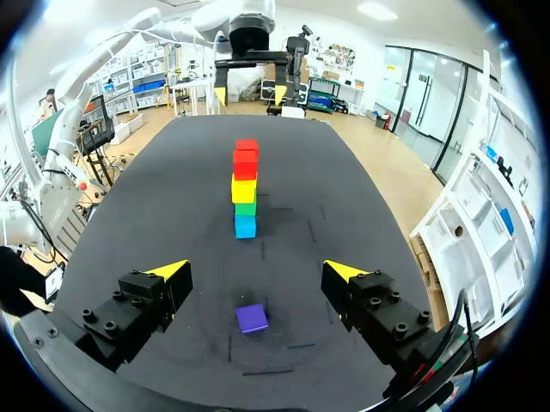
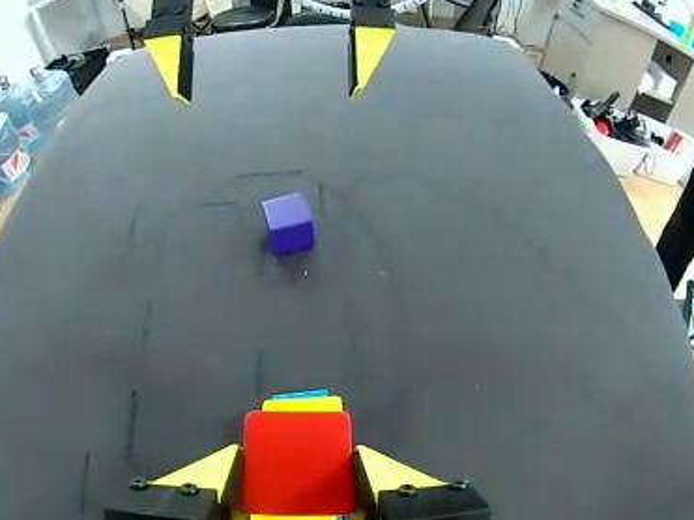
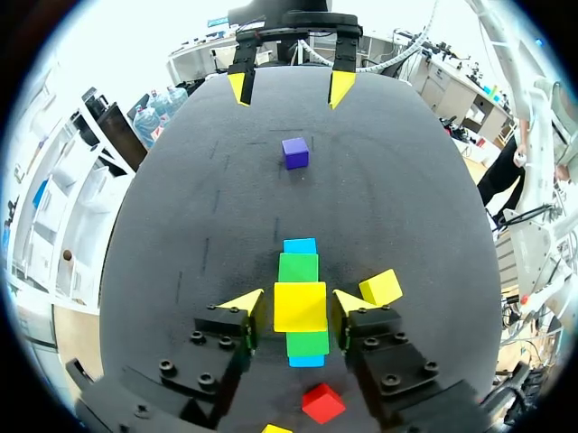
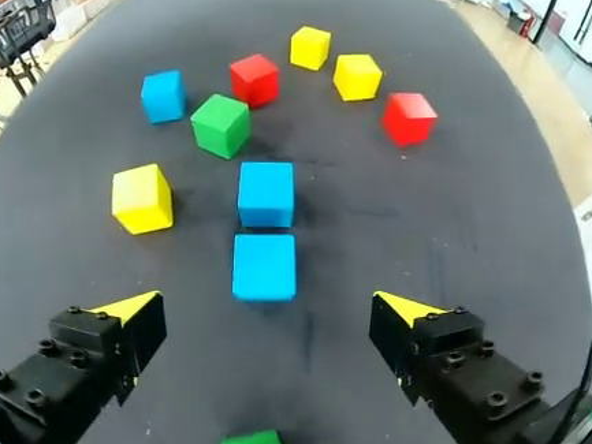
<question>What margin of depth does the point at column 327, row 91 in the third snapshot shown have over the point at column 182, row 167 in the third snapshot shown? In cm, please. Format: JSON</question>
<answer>{"answer_cm": 9.8}</answer>
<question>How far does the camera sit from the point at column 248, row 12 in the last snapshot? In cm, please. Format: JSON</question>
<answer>{"answer_cm": 31.2}</answer>
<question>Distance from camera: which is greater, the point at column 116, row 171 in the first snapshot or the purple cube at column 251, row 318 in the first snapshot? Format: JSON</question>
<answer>{"answer": "point at column 116, row 171 in the first snapshot"}</answer>
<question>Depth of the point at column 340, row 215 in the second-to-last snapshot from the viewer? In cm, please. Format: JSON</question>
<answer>{"answer_cm": 22.7}</answer>
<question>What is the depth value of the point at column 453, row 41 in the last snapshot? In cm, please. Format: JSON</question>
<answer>{"answer_cm": 33.0}</answer>
